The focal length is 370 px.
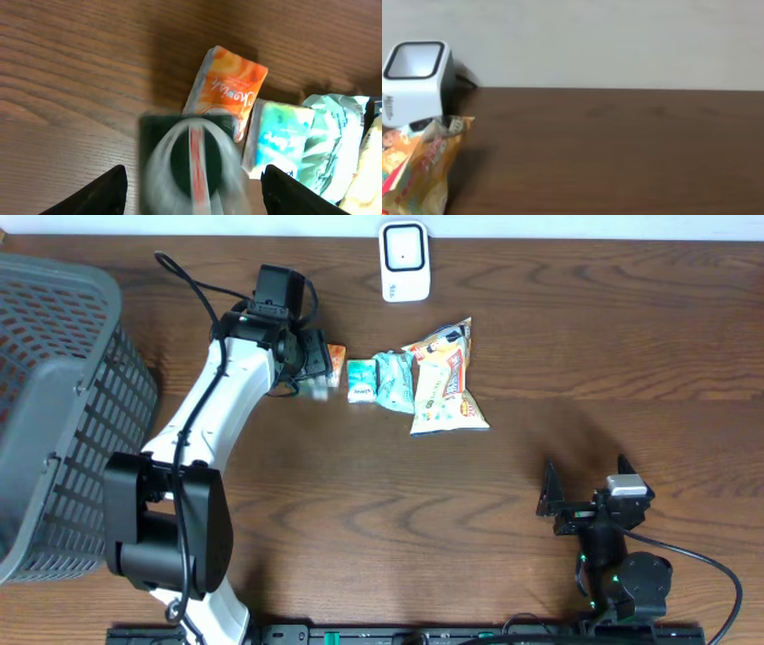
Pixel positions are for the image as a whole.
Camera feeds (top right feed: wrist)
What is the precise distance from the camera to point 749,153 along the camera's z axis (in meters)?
0.44

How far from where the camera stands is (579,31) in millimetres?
583

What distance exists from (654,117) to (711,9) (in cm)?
18.5

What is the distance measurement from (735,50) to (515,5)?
34.3 centimetres

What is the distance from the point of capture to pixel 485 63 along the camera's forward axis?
2.006 ft

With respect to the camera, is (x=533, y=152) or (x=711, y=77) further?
(x=711, y=77)

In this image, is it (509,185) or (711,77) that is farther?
(711,77)

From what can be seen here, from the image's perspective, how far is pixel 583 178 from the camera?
39.7 centimetres

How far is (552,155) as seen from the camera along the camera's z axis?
1.436 ft

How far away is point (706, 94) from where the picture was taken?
593 millimetres

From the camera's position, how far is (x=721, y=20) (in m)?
0.57

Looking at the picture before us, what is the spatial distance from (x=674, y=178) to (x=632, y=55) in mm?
254

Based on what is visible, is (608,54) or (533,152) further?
(608,54)

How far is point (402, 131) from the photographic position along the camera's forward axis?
0.35m

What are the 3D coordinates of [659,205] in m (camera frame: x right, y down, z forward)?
(0.084, 0.095, 0.356)

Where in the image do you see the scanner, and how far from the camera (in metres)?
[414,79], 0.483 metres

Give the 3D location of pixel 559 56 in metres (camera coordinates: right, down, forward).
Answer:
(-0.022, -0.079, 0.601)

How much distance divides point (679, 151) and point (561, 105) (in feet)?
0.64
